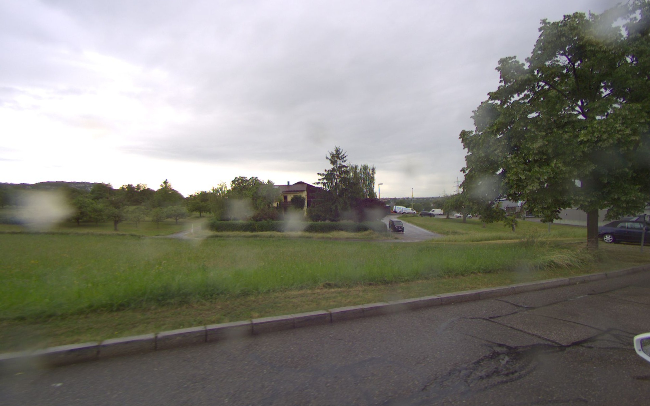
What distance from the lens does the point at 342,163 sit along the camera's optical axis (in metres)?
58.5

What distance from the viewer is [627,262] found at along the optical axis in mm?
9487

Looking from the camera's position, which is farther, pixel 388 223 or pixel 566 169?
pixel 388 223

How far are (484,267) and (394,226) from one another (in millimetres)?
49634

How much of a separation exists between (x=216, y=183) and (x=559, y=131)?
55.9 meters

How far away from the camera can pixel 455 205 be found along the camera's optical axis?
260 ft

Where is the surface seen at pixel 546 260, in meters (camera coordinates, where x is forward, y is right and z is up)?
(8.97, 5.89, -1.43)

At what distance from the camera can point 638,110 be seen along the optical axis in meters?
12.6

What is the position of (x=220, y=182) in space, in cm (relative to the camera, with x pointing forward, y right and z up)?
(6017, -1925, 391)

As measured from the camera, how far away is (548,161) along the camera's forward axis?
1087cm

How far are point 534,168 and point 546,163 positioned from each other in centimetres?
37

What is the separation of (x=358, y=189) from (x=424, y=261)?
50.5 meters

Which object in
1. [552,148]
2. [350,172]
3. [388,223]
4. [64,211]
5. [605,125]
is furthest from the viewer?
[64,211]

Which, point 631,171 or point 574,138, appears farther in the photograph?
point 631,171

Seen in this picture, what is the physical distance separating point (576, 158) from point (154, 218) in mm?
72166

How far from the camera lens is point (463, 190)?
13860 millimetres

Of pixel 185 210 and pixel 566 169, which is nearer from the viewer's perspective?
pixel 566 169

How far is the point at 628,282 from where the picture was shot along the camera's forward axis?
22.9 ft

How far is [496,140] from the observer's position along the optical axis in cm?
1381

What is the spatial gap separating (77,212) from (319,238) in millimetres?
60478

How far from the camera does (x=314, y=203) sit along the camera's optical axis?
2406 inches

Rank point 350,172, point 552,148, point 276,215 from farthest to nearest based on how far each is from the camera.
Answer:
point 350,172 → point 276,215 → point 552,148

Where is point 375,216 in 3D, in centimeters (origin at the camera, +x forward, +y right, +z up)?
(5491, 800, -168)
